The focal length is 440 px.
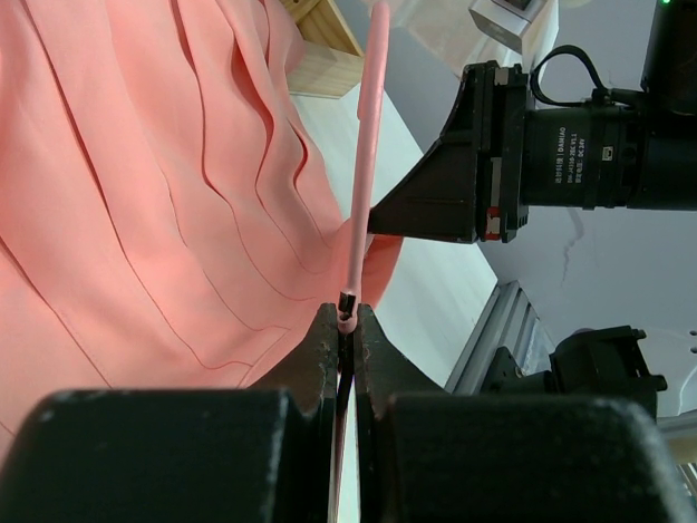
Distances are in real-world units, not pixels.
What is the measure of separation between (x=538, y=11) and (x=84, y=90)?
0.237 metres

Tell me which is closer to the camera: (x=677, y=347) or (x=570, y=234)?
(x=677, y=347)

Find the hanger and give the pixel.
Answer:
[367,161]

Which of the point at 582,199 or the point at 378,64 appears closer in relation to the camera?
the point at 378,64

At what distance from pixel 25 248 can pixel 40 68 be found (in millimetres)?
69

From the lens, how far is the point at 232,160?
0.285 m

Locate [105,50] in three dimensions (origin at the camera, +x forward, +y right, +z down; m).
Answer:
(0.191, -0.107, -0.092)

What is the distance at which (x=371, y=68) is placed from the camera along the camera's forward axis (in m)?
0.110

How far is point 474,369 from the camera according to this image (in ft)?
1.538

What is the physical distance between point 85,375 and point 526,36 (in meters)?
0.283

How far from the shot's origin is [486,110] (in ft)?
0.788

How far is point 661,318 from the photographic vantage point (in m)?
0.633

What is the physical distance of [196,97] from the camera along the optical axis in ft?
0.849

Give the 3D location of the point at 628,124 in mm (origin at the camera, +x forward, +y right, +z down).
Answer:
(218, 142, -69)

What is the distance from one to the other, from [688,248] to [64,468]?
0.746m

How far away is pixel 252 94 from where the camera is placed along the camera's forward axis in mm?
297

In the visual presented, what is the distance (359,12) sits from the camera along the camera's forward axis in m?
0.649

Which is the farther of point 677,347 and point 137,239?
point 677,347
